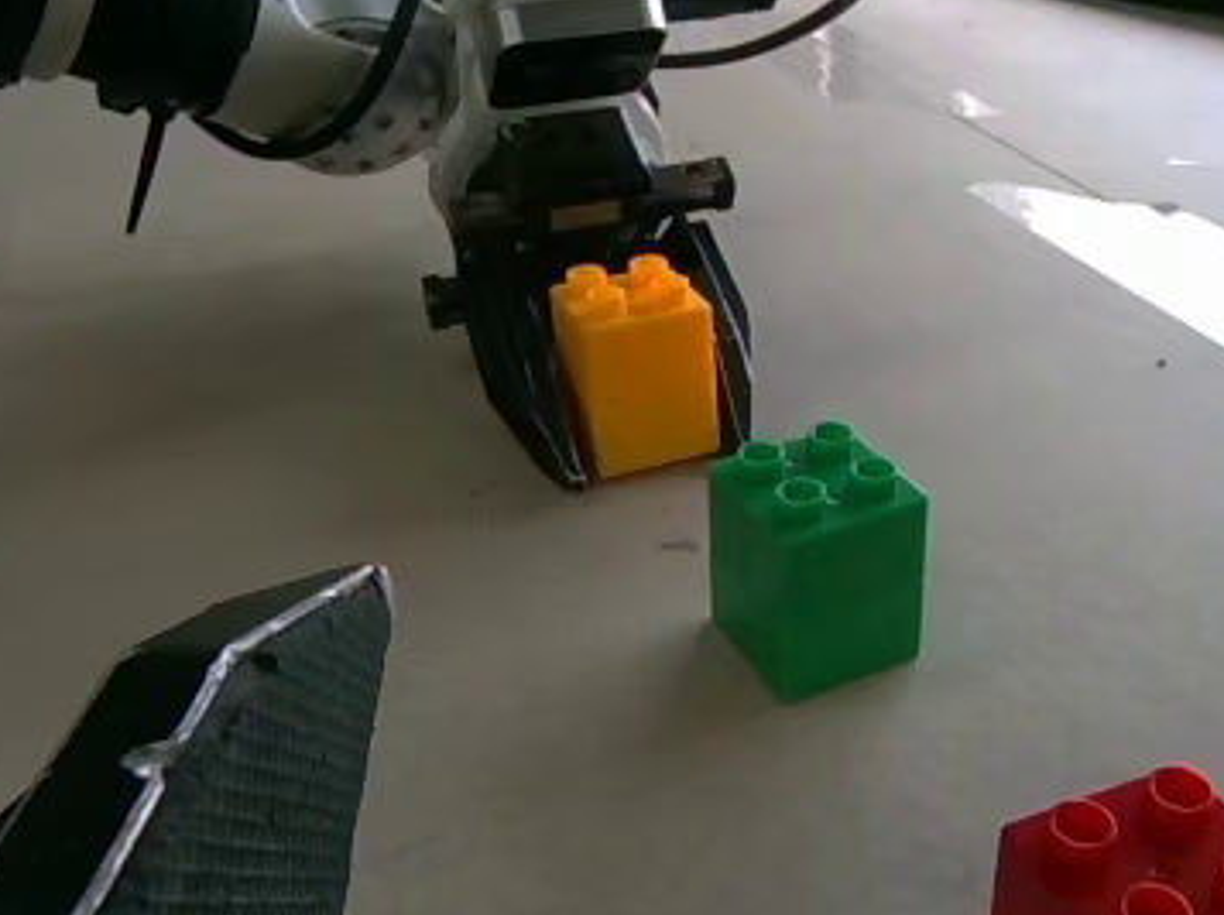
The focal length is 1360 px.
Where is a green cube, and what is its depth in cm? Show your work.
Position in the image: (817, 519)
Endpoints: (819, 426), (819, 690)
Size in pixels = 690 - 426 = 264 px
Actual size: about 5.2 cm
Depth = focal length * actual size / size in pixels = 1360 * 5.2 / 264 = 26.8 cm
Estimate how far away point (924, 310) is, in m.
0.407
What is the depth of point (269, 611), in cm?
8.5
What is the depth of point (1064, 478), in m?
0.324
